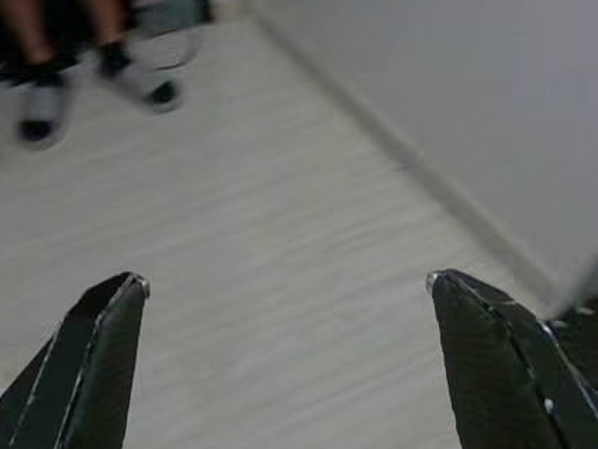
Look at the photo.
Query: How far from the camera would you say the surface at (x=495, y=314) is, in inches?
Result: 3.6 in
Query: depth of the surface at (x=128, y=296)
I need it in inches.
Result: 3.8 in
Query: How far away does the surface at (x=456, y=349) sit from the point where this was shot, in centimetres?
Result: 10.2 cm
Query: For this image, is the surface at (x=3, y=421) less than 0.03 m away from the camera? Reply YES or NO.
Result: NO
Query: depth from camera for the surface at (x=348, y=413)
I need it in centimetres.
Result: 85.0 cm
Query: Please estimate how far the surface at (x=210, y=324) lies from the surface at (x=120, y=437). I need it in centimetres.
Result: 85.9 cm
